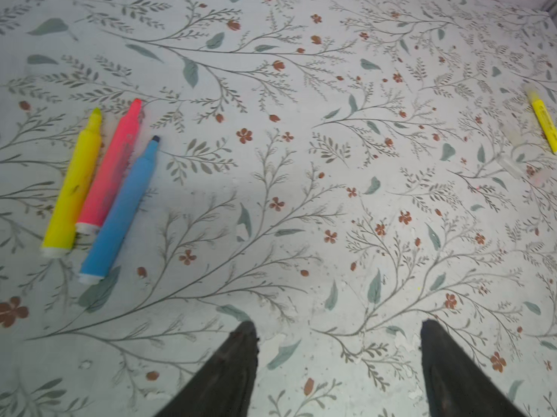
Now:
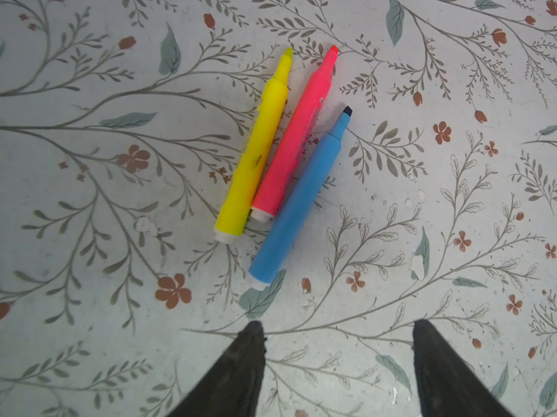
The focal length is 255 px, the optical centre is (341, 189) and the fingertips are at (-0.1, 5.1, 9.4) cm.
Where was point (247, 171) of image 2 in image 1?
[66, 198]
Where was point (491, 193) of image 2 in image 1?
[294, 166]
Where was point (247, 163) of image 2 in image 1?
[65, 192]
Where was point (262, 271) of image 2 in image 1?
[92, 269]
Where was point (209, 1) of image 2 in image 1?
[23, 92]
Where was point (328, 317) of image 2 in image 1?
[166, 290]
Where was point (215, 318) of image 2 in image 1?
[55, 322]
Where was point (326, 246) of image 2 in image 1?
[156, 238]
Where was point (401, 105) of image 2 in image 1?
[206, 125]
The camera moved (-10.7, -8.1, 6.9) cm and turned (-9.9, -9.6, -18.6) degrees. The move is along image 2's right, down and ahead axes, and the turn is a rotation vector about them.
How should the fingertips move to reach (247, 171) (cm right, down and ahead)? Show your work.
Match in image 1: (66, 198)
Lens distortion: small
With the camera's turn undone = (66, 198) rotated by (9.9, 9.6, 18.6) degrees = (153, 84)
Shift in x = 153 - 247 = -94 px
Pixels from centre = 153 - 341 = -188 px
Depth = (focal length * move right - pixels from centre * move ahead) / shift = (255 * (-10.7) - (-188) * 6.9) / (-94) = (-2728.5 - (-1297.2)) / (-94) = -1431.3 / (-94) = 15.2 cm
Right of the camera = (x - centre x) * depth / focal length = (247 - 341) * 15.2 / 255 = -5.6 cm
Down from the camera = (y - centre y) * depth / focal length = (171 - 189) * 15.2 / 255 = -1.1 cm
Offset = (right, down, depth) - fingertips = (-5.6, -1.1, 15.2) - (-0.1, 5.1, 9.4) = (-5.5, -6.2, 5.8) cm
Between the fingers? no
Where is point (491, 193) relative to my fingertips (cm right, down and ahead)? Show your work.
Match in image 1: (294, 166)
Lens distortion: small
With the camera's turn undone = (294, 166) rotated by (9.9, 9.6, 18.6) degrees = (353, 114)
Shift in x = 353 - 491 = -138 px
Pixels from centre = 353 - 341 = 12 px
Depth = (focal length * move right - pixels from centre * move ahead) / shift = (255 * (-10.7) - 12 * 6.9) / (-138) = (-2728.5 - 82.8) / (-138) = -2811.3 / (-138) = 20.4 cm
Right of the camera = (x - centre x) * depth / focal length = (491 - 341) * 20.4 / 255 = 12.0 cm
Down from the camera = (y - centre y) * depth / focal length = (193 - 189) * 20.4 / 255 = 0.3 cm
Offset = (right, down, depth) - fingertips = (12.0, 0.3, 20.4) - (-0.1, 5.1, 9.4) = (12.1, -4.8, 11.0) cm
Between the fingers? no
